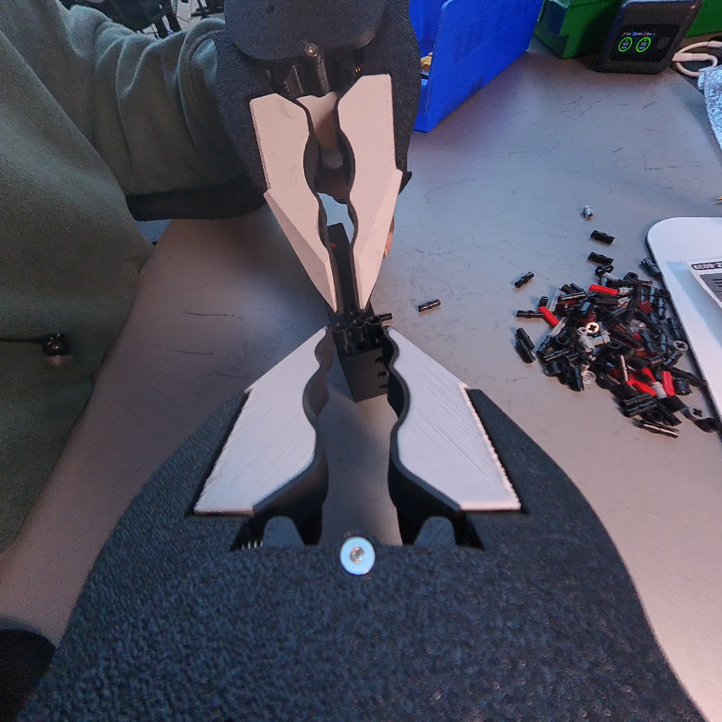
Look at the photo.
<question>Along the viewing direction, how far away is point (154, 540)? Roughly is fine.</question>
<answer>6 cm</answer>
<question>Looking at this photo, would you say point (462, 499) is nearer to the camera than point (720, 416)? Return a boolean.</question>
<answer>True</answer>
<question>Find the distance between point (124, 17) and the camera. Roughly is fine.</question>
<answer>230 cm</answer>
<question>How far off is point (535, 404) from whoever took this picture? Roughly is fine.</question>
<answer>18 cm</answer>
<question>Of point (298, 480) and point (454, 231), which sits deeper in the scene?</question>
<answer>Point (454, 231)</answer>
<question>I need the actual distance from point (462, 499) to point (124, 17), not the on-screen one. Roughly is fine.</question>
<answer>390 cm</answer>
<question>What's the as-the-crow-flies distance from point (298, 480) to point (720, 416)? Roughly is fine.</question>
<answer>23 cm</answer>
